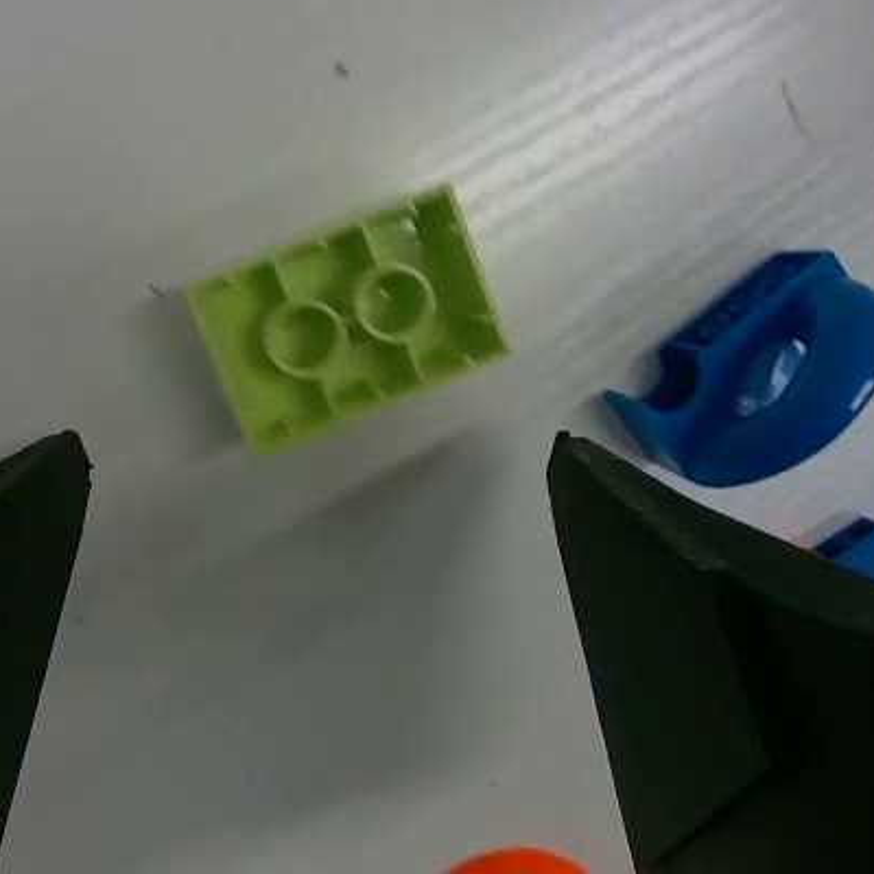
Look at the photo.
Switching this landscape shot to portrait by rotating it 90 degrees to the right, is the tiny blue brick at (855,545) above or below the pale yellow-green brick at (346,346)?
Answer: below
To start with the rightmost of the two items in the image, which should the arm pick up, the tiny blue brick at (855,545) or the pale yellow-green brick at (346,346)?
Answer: the tiny blue brick
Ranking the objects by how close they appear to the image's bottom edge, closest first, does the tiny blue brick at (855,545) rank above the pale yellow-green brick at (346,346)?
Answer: yes
